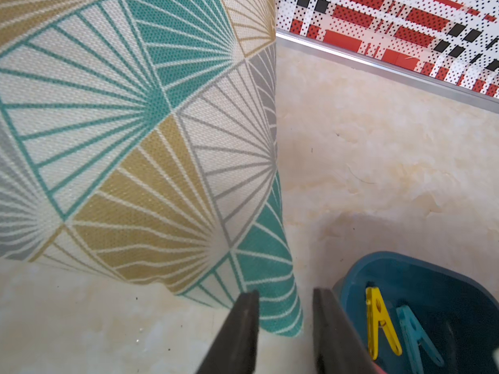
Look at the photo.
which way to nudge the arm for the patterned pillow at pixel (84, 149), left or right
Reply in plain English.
To line up with the patterned pillow, the gripper must shift left.
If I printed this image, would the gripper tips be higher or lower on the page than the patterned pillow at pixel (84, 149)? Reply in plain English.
The gripper tips are lower in the image.
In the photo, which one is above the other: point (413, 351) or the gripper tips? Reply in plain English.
The gripper tips appear above point (413, 351) in the photo.
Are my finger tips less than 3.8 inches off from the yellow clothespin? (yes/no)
no
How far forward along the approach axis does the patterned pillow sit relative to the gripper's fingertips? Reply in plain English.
Measured along the approach axis, the fingertips are short of the patterned pillow by 2.2 inches.
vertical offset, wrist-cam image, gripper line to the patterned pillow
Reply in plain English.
The up/down move of the end effector in its own frame that lines it up with the patterned pillow is 1.2 inches up.
